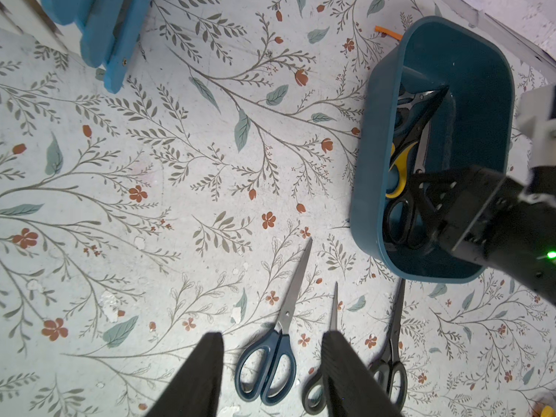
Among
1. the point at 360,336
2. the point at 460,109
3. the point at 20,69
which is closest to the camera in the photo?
the point at 20,69

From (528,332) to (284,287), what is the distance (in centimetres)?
39.9

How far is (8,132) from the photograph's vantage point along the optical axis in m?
0.195

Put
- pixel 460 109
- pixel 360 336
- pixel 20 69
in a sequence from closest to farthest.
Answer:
pixel 20 69, pixel 360 336, pixel 460 109

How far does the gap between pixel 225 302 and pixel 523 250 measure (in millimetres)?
250

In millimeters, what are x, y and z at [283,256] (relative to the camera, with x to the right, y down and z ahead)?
(6, 46, 261)

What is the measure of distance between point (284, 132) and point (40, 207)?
216 millimetres

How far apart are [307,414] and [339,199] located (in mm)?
225

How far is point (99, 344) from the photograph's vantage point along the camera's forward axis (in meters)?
0.219

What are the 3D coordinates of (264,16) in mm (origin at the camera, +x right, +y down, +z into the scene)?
(-13, -177, 242)

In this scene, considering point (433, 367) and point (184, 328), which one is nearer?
point (184, 328)

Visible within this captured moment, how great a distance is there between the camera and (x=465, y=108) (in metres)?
0.312

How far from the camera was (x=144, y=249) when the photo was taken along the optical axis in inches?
8.86

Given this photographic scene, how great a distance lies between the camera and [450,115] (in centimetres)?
32.0

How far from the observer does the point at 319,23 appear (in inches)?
10.11

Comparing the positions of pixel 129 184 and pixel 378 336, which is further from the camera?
pixel 378 336

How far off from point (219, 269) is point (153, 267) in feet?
0.192

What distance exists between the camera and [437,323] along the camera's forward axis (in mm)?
323

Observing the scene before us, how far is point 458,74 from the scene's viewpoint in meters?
0.296

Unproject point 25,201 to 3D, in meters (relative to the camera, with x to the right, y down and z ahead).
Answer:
(-0.199, -0.006, 0.200)

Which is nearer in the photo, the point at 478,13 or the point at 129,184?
the point at 129,184

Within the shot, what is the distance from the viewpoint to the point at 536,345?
376 millimetres

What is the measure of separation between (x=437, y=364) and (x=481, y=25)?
0.422 m
